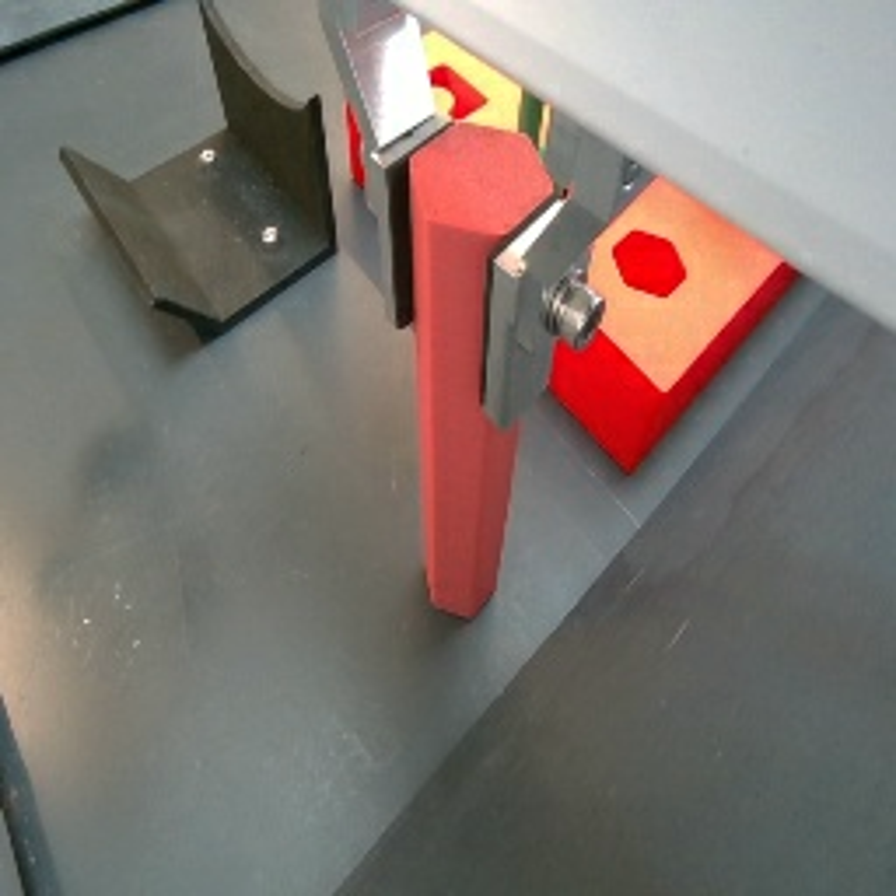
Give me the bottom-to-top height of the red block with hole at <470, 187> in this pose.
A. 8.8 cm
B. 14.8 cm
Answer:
B
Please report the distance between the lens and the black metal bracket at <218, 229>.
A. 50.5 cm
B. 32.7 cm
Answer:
B
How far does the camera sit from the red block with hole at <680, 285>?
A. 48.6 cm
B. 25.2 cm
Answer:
B
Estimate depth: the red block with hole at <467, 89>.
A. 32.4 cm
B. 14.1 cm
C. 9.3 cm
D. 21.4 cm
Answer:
A
